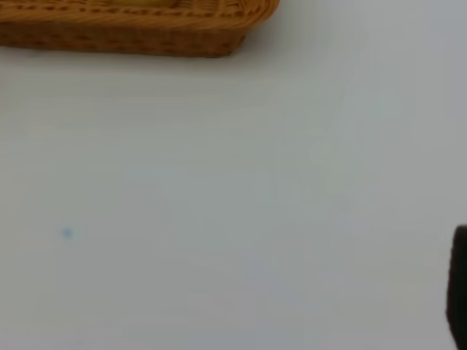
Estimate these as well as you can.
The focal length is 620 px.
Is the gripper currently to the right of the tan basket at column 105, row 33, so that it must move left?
yes
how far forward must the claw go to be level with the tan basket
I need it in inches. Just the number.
15.7
